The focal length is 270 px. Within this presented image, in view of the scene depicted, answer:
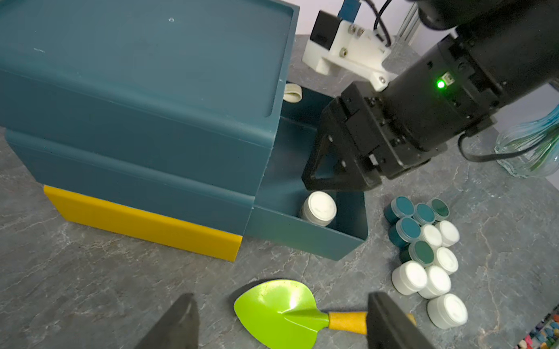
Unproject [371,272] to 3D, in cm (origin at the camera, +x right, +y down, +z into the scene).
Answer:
(12.8, 12.5, 38.8)

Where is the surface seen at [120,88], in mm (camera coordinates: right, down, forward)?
(-100, -51, 166)

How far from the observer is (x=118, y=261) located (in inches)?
12.46

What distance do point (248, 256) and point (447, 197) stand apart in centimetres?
38.6

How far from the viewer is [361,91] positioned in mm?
223

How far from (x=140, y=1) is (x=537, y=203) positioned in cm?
76.1

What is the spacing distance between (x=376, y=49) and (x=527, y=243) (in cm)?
49.1

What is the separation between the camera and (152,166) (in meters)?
0.219

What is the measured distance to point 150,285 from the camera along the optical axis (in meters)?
0.312

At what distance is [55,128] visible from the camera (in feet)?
0.621

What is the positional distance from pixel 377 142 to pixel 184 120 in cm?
14.9

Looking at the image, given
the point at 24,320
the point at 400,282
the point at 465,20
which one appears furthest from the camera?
the point at 400,282

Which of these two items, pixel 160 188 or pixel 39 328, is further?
pixel 39 328

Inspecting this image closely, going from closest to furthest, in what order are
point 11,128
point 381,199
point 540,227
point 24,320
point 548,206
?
point 11,128
point 24,320
point 381,199
point 540,227
point 548,206

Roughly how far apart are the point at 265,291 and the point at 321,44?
262mm

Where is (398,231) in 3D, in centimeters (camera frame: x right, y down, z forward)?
(17.6, 7.7, 40.9)

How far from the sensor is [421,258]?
1.261ft

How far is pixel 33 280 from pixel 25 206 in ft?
0.286

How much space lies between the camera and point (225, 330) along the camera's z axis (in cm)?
30.8

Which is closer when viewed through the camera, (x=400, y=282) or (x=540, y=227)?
(x=400, y=282)

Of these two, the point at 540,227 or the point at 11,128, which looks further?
the point at 540,227

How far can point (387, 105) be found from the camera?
0.230 metres

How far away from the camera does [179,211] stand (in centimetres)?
27.1
